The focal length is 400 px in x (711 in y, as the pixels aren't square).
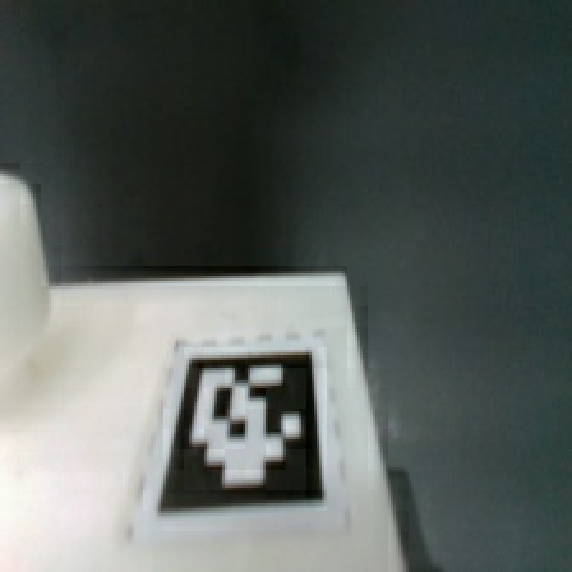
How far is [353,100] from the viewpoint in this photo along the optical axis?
0.123 meters

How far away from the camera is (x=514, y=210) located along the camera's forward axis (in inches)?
5.22

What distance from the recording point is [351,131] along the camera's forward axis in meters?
0.125

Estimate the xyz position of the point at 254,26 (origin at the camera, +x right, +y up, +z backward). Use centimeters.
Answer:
(-1.0, 4.2, -11.8)

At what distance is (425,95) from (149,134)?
0.277 ft

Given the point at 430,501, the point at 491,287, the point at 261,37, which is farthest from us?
the point at 430,501

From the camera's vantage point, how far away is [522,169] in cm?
12.9

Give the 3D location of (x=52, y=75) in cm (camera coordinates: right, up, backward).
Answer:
(-7.0, 3.4, -12.0)

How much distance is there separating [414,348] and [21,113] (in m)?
0.134

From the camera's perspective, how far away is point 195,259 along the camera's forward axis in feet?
0.439

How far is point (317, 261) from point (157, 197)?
0.053 m

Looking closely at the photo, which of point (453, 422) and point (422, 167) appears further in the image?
point (453, 422)

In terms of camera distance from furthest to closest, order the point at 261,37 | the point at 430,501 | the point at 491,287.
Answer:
the point at 430,501, the point at 491,287, the point at 261,37

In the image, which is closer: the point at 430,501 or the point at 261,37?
the point at 261,37

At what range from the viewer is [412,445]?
0.153 meters

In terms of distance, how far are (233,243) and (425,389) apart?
0.247 feet

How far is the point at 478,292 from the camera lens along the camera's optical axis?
0.456 feet

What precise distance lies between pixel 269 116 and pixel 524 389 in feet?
0.355

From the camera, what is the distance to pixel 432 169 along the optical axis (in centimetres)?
12.9

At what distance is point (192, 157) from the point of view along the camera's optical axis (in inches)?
4.96

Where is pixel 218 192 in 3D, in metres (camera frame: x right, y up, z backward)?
(-0.023, 0.016, -0.129)

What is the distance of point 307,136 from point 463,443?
0.089 meters

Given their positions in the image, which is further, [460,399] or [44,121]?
[460,399]
